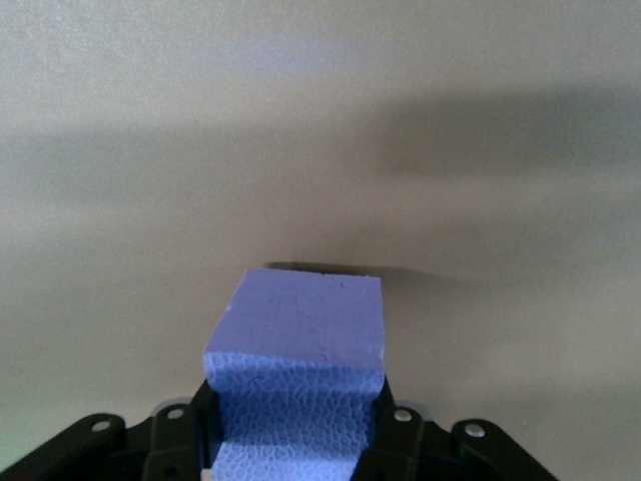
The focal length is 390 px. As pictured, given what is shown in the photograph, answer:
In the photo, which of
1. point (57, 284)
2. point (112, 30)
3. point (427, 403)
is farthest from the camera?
point (427, 403)

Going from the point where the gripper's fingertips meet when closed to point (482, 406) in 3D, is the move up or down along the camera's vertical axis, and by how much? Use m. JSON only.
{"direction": "down", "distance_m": 0.029}

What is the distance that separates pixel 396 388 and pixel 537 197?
0.122 metres

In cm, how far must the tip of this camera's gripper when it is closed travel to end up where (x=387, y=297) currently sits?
6.1

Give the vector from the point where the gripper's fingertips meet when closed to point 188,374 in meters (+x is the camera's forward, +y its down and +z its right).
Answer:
(0.050, 0.009, -0.064)

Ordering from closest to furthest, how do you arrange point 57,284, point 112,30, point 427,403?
point 112,30
point 57,284
point 427,403

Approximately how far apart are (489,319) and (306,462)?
0.373 feet

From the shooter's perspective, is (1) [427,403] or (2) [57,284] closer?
(2) [57,284]

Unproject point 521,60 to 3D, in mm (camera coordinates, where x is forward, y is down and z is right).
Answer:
(146, -70, 75)

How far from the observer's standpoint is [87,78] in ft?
0.500

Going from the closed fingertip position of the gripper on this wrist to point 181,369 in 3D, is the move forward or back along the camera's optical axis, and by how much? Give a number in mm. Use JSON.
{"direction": "forward", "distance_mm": 49}

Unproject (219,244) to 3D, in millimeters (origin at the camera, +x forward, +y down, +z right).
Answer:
(181, 0, -48)

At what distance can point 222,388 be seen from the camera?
12.3 cm

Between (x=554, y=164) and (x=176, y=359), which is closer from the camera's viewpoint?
(x=554, y=164)

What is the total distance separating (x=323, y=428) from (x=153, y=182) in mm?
122

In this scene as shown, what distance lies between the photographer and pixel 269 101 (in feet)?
0.505

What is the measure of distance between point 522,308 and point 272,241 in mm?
126

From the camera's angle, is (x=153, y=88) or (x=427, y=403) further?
(x=427, y=403)

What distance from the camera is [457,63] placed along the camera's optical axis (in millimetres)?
147

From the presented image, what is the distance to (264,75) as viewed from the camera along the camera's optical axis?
0.493 ft

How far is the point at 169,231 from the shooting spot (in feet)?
0.586

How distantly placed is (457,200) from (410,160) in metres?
0.028

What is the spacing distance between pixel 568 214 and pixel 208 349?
159mm

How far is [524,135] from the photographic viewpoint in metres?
0.157

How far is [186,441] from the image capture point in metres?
0.095

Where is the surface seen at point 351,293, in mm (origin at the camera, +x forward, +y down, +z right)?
(156, 19, 11)

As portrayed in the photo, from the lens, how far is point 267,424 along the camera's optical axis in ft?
0.418
